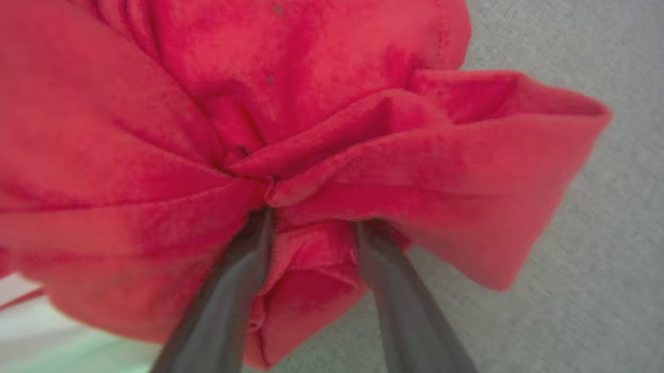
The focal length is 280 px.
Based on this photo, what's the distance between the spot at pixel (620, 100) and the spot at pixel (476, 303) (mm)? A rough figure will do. about 107 mm
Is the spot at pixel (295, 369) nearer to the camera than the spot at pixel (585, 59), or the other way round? the spot at pixel (295, 369)
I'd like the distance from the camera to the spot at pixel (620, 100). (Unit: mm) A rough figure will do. about 115 mm
